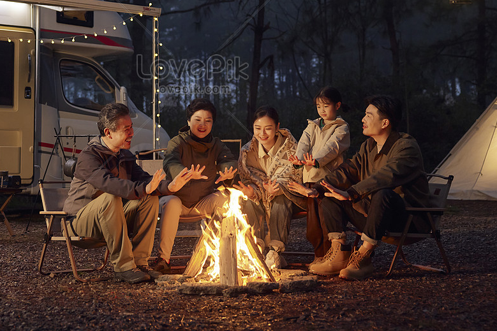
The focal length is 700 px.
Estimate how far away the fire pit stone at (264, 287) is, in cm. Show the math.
Endpoints: (245, 286), (279, 286)
True size: about 18.5 cm
Apparent size = 279 - 245 = 34 px
Depth = focal length * true size / apparent size = 700 * 18.5 / 34 = 380.9 cm
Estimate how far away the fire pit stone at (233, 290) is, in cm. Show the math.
Endpoints: (222, 292), (248, 290)
True size: about 14.4 cm
Apparent size = sqrt((248 - 222)^2 + (292 - 290)^2) = 26 px
Depth = focal length * true size / apparent size = 700 * 14.4 / 26 = 387.7 cm
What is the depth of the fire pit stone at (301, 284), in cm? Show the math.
Endpoints: (278, 285), (319, 282)
True size: about 23.0 cm
Apparent size = sqrt((319 - 278)^2 + (285 - 282)^2) = 41 px
Depth = focal length * true size / apparent size = 700 * 23.0 / 41 = 392.7 cm
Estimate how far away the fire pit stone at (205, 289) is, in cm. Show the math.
Endpoints: (178, 288), (226, 288)
True size: about 26.1 cm
Apparent size = 226 - 178 = 48 px
Depth = focal length * true size / apparent size = 700 * 26.1 / 48 = 380.6 cm
